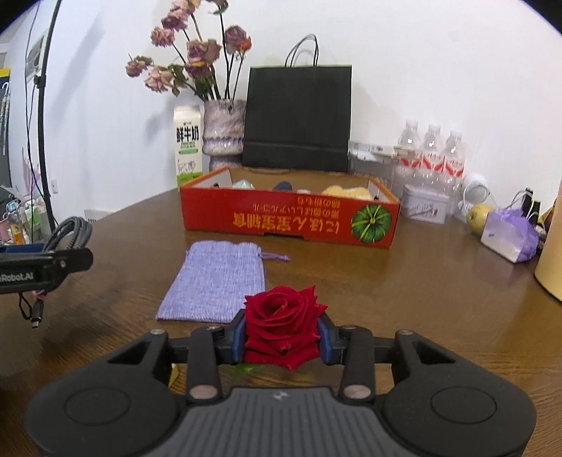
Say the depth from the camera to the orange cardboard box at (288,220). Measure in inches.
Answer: 14.4
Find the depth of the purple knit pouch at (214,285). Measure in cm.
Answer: 25.6
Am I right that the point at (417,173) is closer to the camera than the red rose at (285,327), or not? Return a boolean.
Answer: false
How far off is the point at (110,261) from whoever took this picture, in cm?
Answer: 29.7
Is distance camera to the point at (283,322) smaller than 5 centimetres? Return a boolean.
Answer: false
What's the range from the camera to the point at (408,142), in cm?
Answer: 55.3
